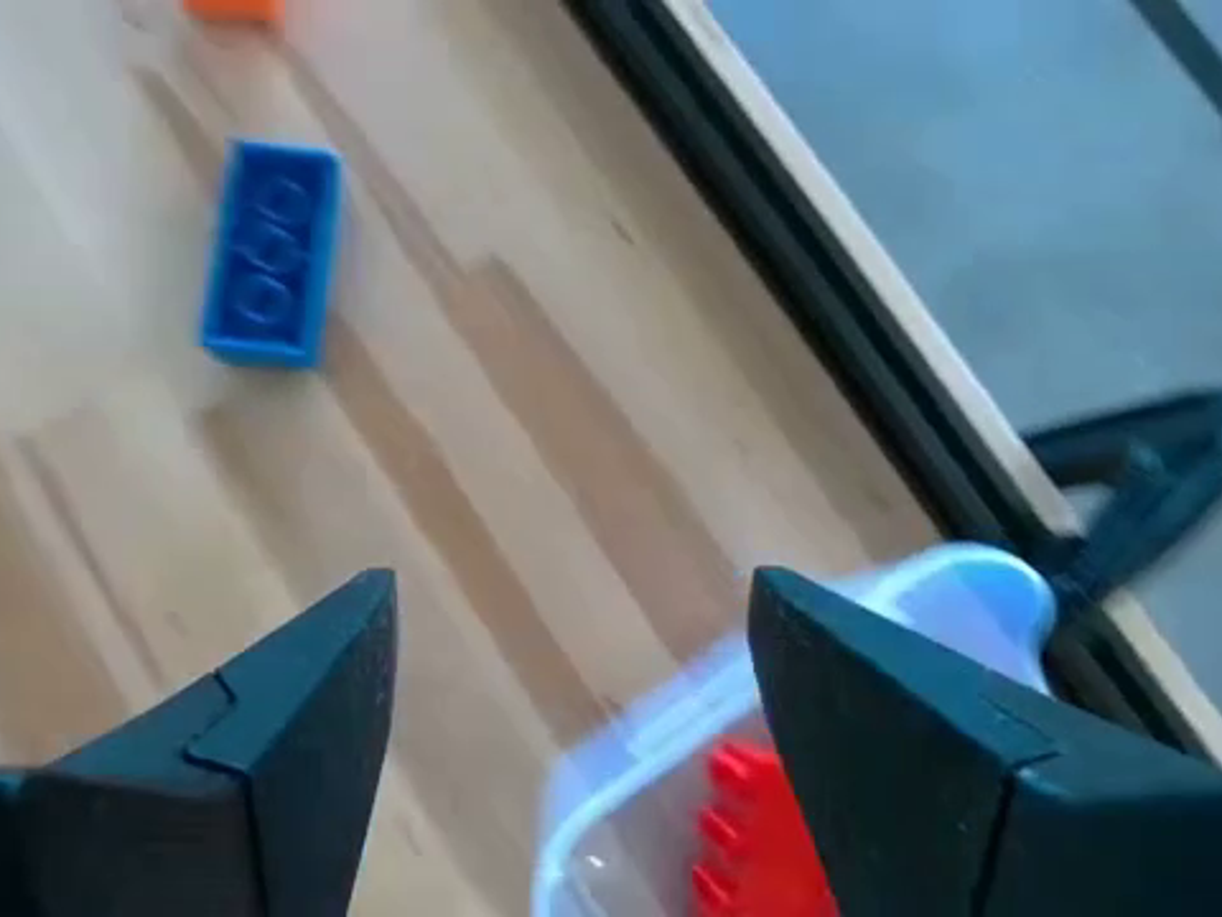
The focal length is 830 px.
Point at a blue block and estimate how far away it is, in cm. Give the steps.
Location: (273, 250)
Endpoints: (257, 365), (291, 146)
Apparent span = sqrt((291 - 257)^2 + (365 - 146)^2) = 222 px
True span: about 6.8 cm
Distance = focal length * true span / apparent span = 830 * 6.8 / 222 = 25.4 cm
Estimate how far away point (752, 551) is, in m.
0.265
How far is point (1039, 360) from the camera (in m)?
1.203
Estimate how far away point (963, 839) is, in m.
0.065
